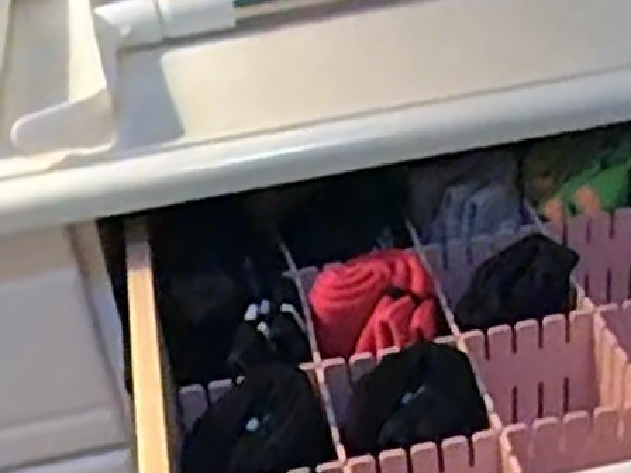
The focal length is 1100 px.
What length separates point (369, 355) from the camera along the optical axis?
1.558ft

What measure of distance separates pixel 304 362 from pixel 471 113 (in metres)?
0.140

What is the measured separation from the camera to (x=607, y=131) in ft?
1.721

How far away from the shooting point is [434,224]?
21.71 inches

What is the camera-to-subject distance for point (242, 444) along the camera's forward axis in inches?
17.47

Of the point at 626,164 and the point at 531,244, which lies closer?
the point at 531,244

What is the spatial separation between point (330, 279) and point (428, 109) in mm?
91

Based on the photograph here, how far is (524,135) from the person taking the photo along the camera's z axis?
20.16 inches

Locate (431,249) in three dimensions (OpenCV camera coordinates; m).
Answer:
(0.058, 0.007, 0.544)

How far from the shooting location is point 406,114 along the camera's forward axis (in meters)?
0.512

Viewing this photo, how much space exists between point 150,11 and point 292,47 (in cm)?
7.9

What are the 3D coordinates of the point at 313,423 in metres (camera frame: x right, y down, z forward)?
(-0.001, 0.076, 0.443)

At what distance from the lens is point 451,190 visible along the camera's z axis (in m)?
0.543

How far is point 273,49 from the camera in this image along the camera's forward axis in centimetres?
60.4

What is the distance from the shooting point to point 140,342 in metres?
0.456

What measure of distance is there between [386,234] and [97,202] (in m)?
0.146

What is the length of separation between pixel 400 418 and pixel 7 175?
0.214 metres

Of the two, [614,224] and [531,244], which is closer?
[531,244]

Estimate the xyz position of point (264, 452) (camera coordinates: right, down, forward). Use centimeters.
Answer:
(-2.1, 8.7, 43.8)

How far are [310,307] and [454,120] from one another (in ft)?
0.357
